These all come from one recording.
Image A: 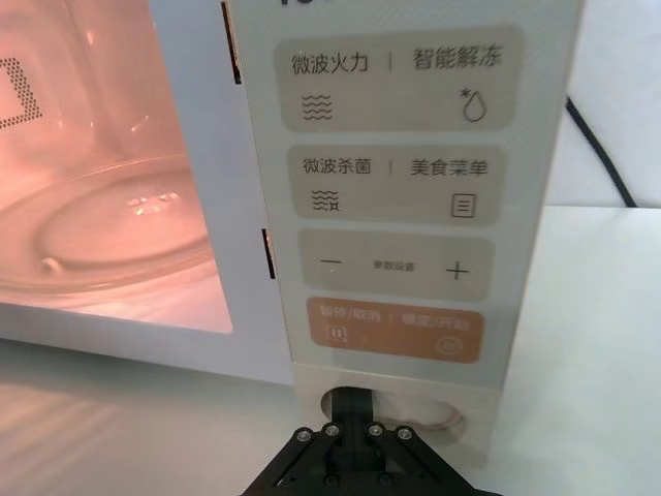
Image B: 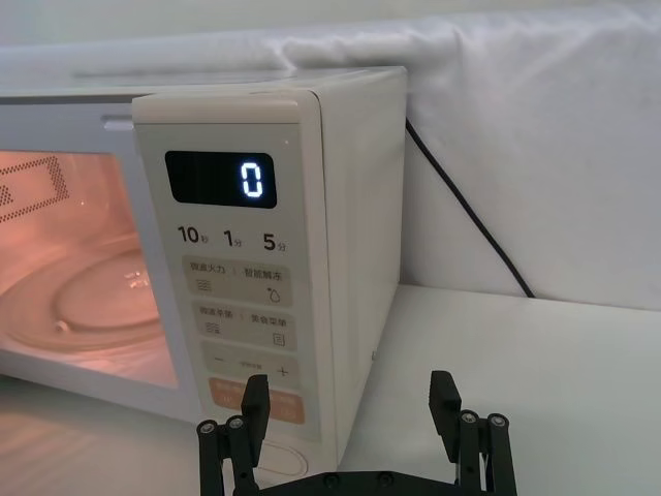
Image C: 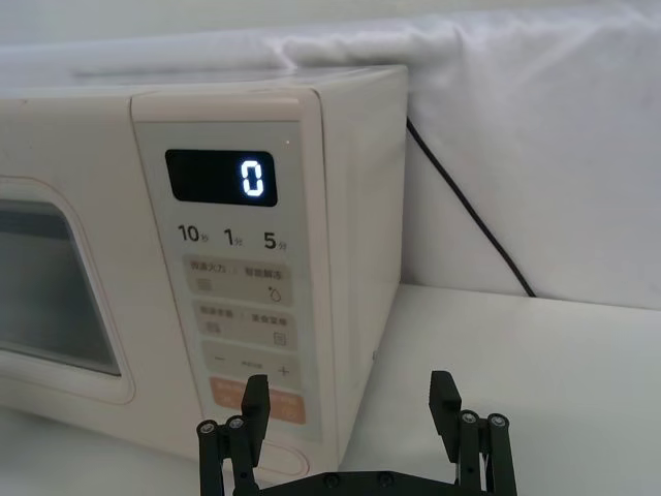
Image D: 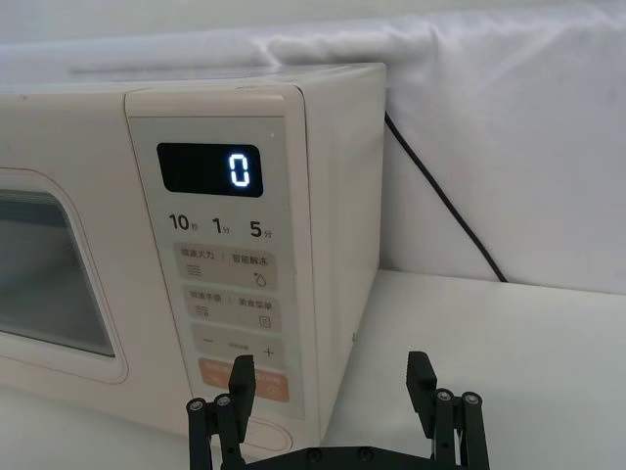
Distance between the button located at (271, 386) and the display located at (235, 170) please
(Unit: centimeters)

approx 12.7 centimetres

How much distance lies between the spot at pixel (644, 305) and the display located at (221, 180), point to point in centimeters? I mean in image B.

It's about 47.1 centimetres.

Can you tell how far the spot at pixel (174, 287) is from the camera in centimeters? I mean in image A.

About 23.1 centimetres.

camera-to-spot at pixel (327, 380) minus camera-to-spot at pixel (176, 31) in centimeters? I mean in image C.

-30.0 centimetres.

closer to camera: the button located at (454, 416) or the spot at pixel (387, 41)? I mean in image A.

Closer: the spot at pixel (387, 41)

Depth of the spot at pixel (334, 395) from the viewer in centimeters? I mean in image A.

Somewhere near 16.5 centimetres.

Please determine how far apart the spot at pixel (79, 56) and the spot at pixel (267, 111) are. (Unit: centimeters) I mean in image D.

Around 49.7 centimetres, point to point.

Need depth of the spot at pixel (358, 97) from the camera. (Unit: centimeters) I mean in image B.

Approximately 21.9 centimetres.

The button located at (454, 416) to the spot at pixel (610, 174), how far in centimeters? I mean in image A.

~33.2 centimetres

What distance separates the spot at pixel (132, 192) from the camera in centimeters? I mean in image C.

19.1 centimetres, roughly.

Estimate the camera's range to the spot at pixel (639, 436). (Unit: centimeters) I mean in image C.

Roughly 29.8 centimetres.

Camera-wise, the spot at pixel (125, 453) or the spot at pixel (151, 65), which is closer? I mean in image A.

The spot at pixel (125, 453) is nearer.

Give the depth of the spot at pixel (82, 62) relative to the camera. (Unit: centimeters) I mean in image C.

Around 51.0 centimetres.

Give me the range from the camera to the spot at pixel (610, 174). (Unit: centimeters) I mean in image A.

It's roughly 37.0 centimetres from the lens.

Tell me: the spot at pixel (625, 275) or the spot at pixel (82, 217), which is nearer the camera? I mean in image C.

The spot at pixel (82, 217) is closer.

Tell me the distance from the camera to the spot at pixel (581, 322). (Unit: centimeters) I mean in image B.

About 42.2 centimetres from the camera.

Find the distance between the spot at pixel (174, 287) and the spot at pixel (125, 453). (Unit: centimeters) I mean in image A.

~8.8 centimetres

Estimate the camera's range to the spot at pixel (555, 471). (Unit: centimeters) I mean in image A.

Around 18.2 centimetres.

